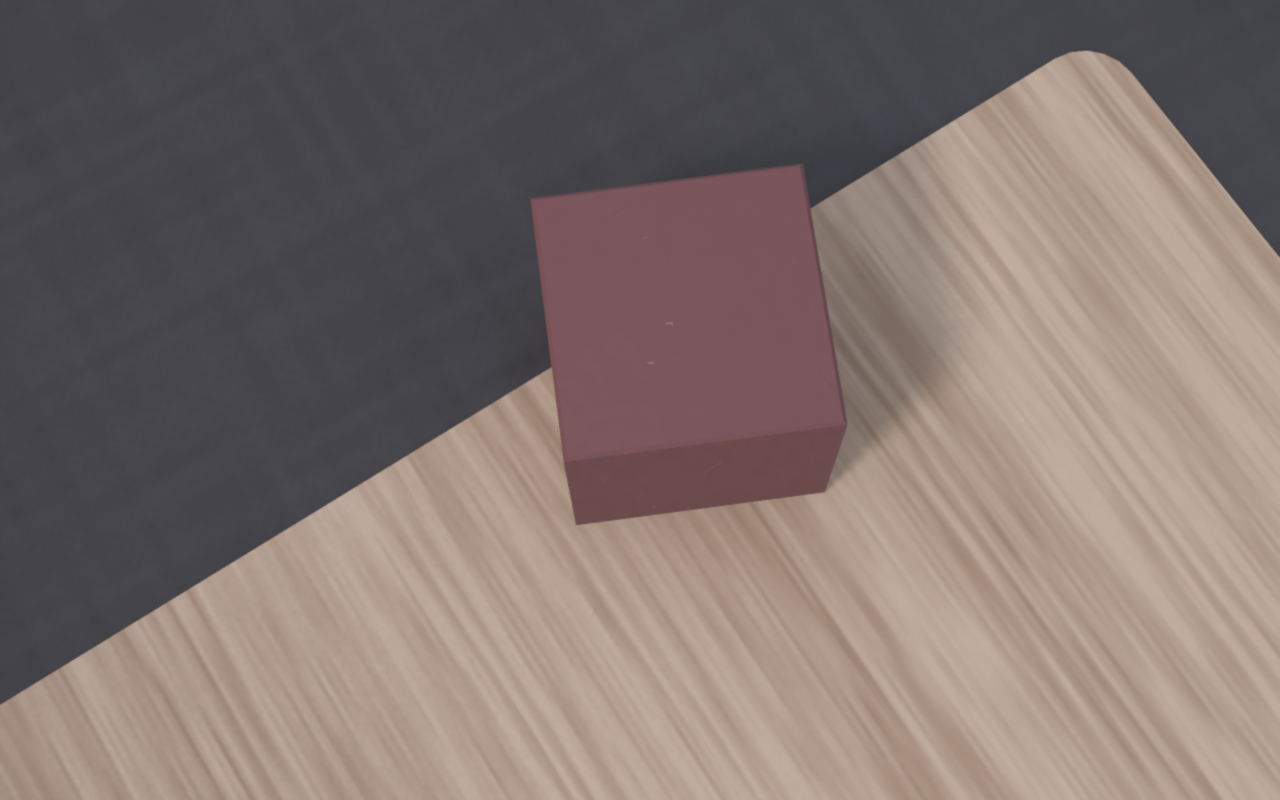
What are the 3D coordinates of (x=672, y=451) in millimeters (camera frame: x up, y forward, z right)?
(-7, 269, 5)

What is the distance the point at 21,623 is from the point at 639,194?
0.122 meters

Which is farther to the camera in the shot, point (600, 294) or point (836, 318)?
point (836, 318)

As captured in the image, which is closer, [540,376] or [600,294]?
[600,294]

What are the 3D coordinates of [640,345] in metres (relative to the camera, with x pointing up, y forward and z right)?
(0.008, 0.271, 0.000)

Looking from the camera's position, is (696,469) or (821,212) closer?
(696,469)

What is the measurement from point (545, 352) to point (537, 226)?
42mm

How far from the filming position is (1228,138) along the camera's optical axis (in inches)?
12.76

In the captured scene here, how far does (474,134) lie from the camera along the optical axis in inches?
12.83

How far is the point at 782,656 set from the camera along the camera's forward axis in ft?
0.979

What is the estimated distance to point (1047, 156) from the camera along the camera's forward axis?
32.3cm

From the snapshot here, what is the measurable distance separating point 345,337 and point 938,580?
0.348ft

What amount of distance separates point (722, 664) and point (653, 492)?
0.031 m

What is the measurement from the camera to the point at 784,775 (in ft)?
0.962

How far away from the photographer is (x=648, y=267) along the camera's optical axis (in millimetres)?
274

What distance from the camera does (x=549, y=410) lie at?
0.311 m

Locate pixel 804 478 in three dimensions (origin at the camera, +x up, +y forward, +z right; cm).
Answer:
(-1.2, 29.5, 2.6)

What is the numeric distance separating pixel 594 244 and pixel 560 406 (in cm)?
2.5

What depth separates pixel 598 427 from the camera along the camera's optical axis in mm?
267

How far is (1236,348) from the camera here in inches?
12.31

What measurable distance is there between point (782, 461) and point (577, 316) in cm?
3.9
